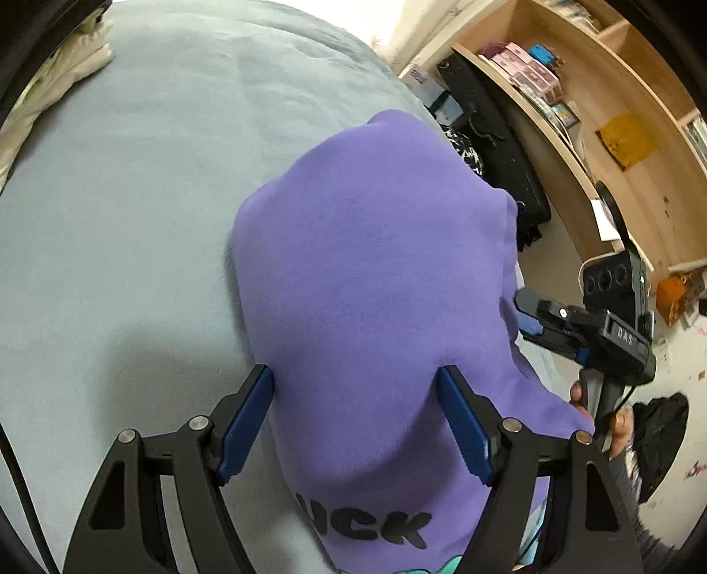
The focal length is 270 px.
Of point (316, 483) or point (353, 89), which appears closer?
point (316, 483)

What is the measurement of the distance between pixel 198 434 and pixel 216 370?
0.258ft

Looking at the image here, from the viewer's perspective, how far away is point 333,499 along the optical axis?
103mm

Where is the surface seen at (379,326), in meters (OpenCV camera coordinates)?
(0.012, 0.012, 0.117)

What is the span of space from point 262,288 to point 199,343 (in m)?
0.054

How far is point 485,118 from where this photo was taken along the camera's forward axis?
2.331 ft

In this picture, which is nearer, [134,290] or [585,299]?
[134,290]

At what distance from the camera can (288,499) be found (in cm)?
12.6

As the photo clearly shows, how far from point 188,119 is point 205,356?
23.0 cm

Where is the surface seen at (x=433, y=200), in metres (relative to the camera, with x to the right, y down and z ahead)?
(0.044, -0.053, 0.135)

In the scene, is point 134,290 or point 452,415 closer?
point 452,415

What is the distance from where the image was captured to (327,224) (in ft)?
0.420

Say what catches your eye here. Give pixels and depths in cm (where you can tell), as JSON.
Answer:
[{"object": "pale blue bedspread", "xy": [133, 199], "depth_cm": 14.0}, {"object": "wooden shelving", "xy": [619, 133]}]

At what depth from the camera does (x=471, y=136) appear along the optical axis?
80.8 centimetres

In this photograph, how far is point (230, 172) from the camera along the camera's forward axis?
19.7cm

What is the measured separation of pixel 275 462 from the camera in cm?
13.5

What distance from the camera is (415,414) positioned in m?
0.108

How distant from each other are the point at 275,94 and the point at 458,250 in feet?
1.052
